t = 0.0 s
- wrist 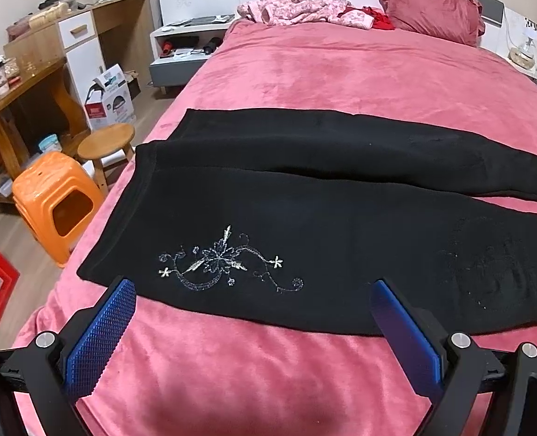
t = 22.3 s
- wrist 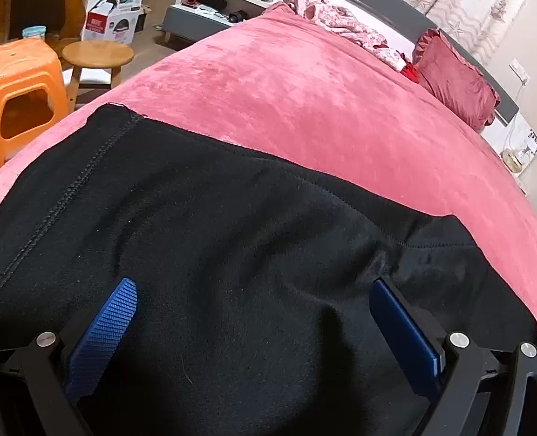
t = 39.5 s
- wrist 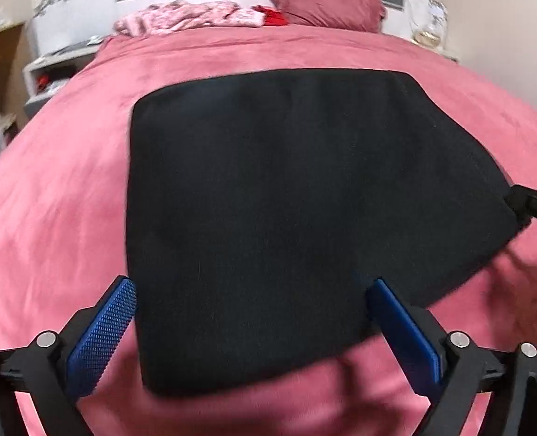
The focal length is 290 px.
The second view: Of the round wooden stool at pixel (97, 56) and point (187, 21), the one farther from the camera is point (187, 21).
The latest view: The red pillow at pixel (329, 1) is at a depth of 1257 millimetres.
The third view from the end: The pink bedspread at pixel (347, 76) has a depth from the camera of 626 millimetres.
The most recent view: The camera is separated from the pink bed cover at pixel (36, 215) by 196 millimetres.
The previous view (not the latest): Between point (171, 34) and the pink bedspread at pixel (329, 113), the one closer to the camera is the pink bedspread at pixel (329, 113).
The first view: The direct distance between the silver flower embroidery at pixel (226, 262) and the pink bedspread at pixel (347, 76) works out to 569 millimetres.
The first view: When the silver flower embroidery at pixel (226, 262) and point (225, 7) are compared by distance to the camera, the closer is the silver flower embroidery at pixel (226, 262).
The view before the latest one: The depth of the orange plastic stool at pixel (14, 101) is 550 millimetres.
